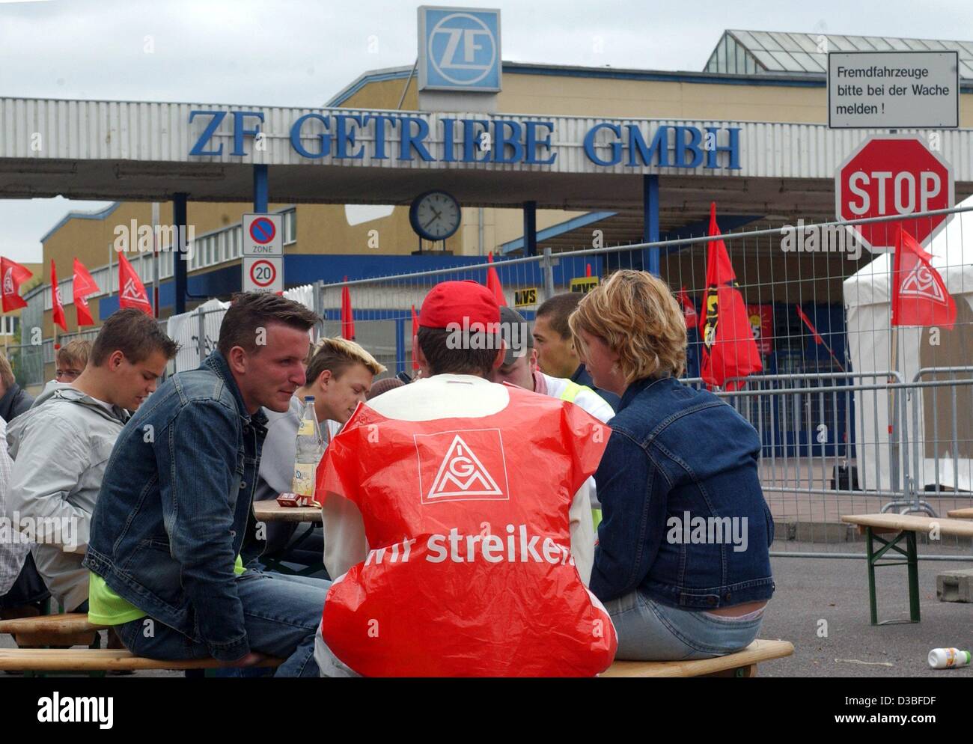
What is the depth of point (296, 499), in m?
5.77
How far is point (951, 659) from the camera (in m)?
6.09
